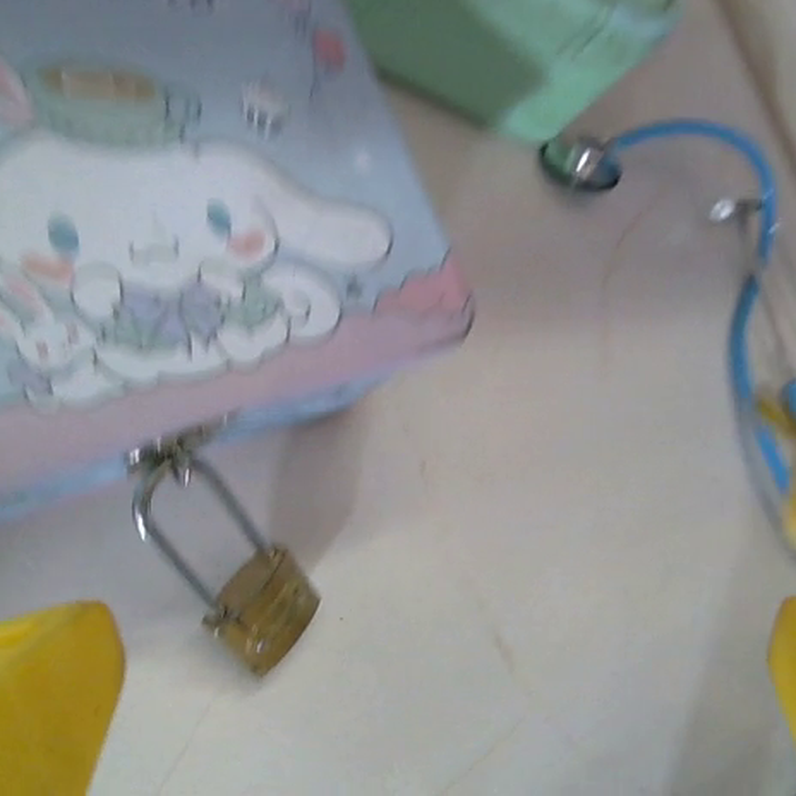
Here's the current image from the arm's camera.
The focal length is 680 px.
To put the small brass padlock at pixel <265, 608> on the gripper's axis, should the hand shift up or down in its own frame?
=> down
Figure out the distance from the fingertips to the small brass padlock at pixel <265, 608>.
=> 11.3 cm
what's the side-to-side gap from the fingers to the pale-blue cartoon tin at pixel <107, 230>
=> left 7.3 cm
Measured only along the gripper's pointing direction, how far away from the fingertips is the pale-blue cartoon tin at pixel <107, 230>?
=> 7.6 cm
